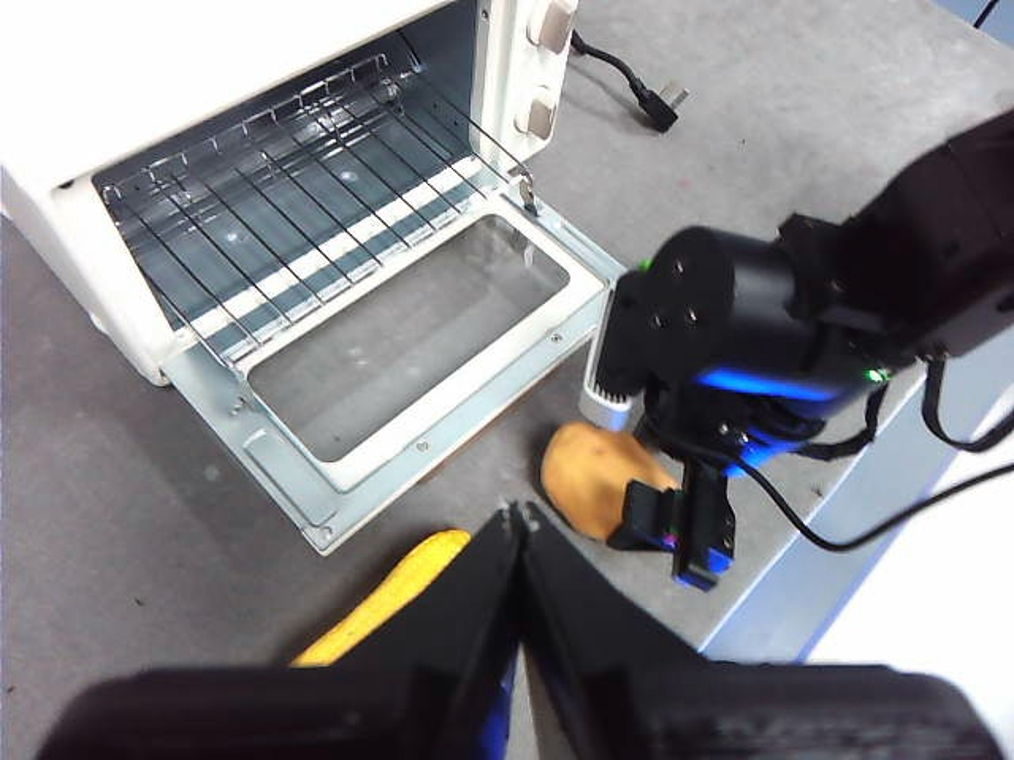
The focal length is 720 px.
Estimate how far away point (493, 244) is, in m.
0.583
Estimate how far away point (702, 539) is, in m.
0.362
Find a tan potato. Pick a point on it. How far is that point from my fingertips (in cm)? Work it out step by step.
Where the fingertips would meet: at (524, 553), depth ~ 12.3 cm
Tan potato: at (590, 463), depth ~ 45.2 cm
Forward = object depth - fingertip depth = 45.2 - 12.3 = 32.9 cm
Right of the fingertips ~ 4.4 cm
Down from the fingertips ~ 2.2 cm
Distance = sqrt(forward**2 + right**2 + down**2) = sqrt(32.9**2 + 4.4**2 + 2.2**2) = 33.3 cm
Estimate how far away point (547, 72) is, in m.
0.526
